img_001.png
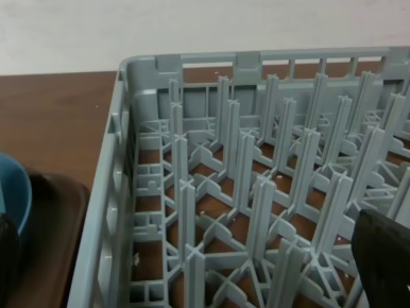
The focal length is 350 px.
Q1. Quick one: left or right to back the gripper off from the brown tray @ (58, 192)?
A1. right

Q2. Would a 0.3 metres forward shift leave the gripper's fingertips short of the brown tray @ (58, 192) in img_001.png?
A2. No.

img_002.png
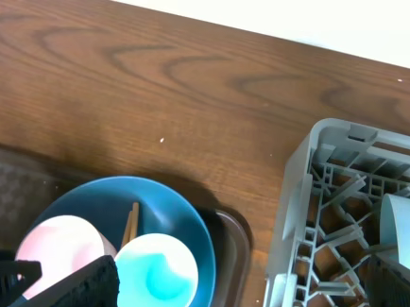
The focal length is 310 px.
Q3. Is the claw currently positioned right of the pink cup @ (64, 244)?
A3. Yes.

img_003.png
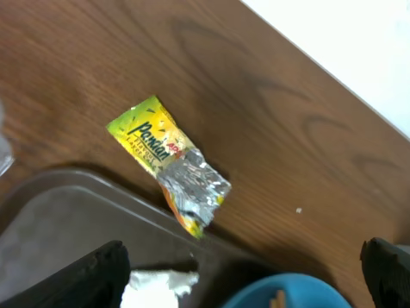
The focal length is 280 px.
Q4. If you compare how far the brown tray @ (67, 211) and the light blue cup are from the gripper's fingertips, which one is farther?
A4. light blue cup

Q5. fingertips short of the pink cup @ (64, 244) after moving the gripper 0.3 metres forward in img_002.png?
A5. No.

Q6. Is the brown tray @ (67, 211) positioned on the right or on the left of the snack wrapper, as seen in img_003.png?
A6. left

